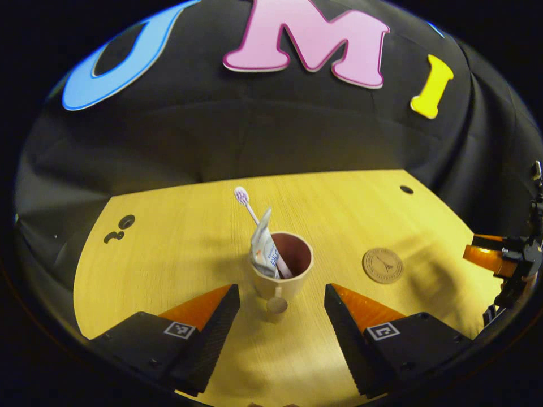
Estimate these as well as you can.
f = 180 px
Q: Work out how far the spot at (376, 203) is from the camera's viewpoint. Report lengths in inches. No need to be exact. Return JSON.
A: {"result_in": 17}
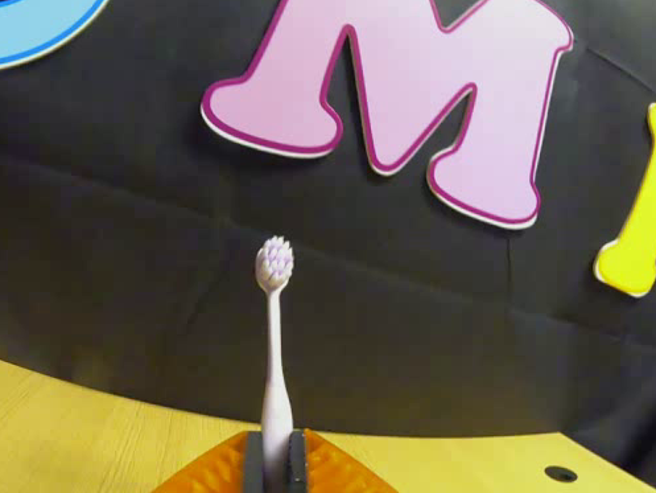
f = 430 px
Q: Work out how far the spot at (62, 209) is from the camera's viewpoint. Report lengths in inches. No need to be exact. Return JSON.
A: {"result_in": 12}
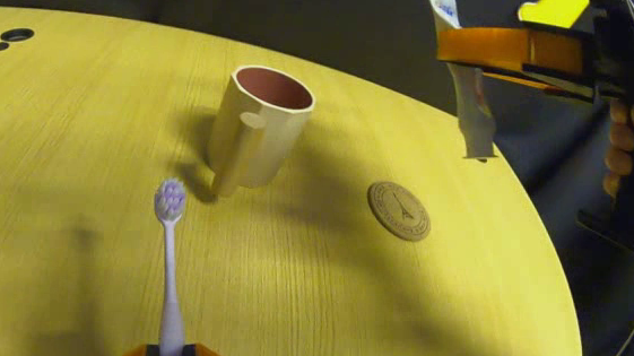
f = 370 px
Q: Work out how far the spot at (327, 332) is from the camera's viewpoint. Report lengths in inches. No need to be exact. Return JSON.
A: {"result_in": 10}
